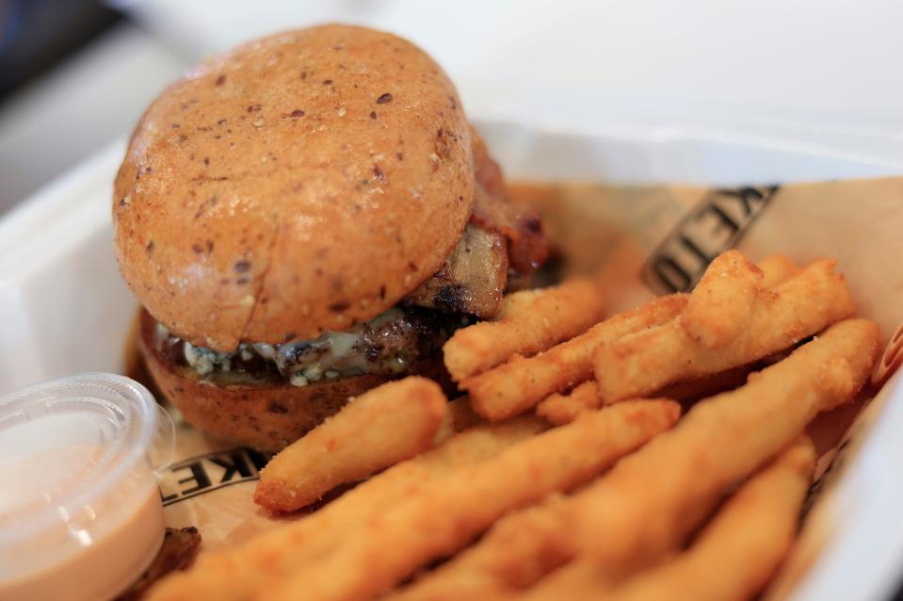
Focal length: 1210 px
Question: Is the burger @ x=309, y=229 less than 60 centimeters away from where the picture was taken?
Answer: yes

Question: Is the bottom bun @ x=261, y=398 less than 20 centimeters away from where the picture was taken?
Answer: no

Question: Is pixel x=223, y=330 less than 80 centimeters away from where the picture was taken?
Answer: yes

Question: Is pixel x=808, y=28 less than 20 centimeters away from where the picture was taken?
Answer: no

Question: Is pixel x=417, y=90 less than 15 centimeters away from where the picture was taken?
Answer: no

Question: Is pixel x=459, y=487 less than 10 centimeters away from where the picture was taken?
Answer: no

